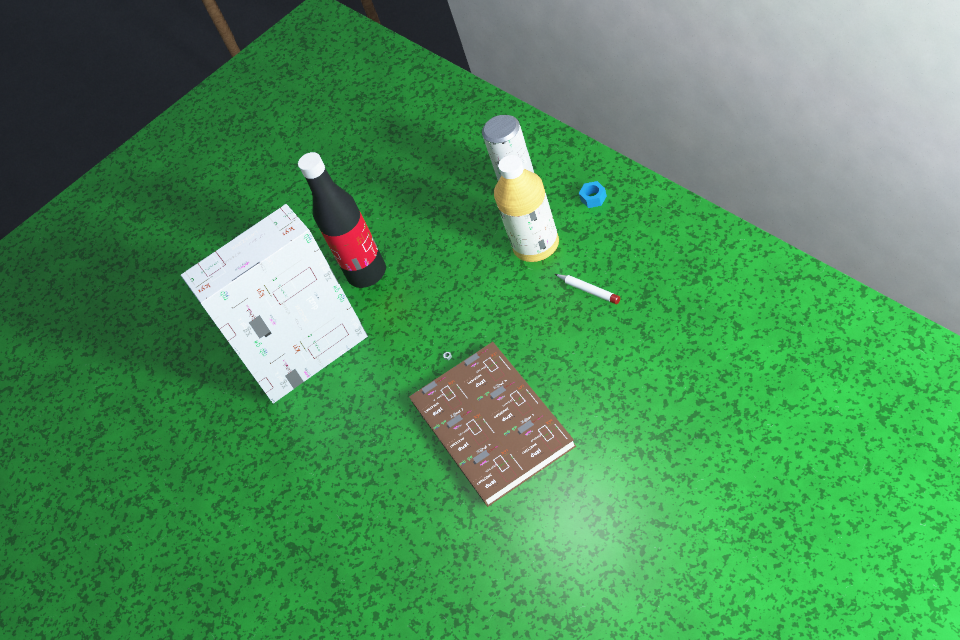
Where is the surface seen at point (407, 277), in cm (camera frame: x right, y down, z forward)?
(-10.3, -6.0, 165.3)

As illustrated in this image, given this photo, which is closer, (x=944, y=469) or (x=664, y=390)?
(x=944, y=469)

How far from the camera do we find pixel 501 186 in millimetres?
1526

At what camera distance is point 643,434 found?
141.2 cm

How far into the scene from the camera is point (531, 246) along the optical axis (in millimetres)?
1587

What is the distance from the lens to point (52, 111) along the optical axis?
139.31 inches

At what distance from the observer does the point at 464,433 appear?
1455 millimetres

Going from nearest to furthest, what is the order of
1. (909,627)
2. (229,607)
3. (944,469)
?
(909,627), (944,469), (229,607)

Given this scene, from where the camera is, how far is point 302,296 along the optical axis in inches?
58.64

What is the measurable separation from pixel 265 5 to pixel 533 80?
1.559 meters

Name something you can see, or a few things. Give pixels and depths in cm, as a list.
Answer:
- bottle (342, 225): 155.9 cm

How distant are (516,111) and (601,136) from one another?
516 millimetres

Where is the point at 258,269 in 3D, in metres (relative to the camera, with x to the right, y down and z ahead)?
(-0.269, -0.061, 1.420)

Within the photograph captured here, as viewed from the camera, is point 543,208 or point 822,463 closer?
point 822,463

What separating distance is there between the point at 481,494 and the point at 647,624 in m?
0.252

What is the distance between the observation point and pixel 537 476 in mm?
1413

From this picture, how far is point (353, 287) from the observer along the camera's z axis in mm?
1667

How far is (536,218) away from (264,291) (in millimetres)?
371
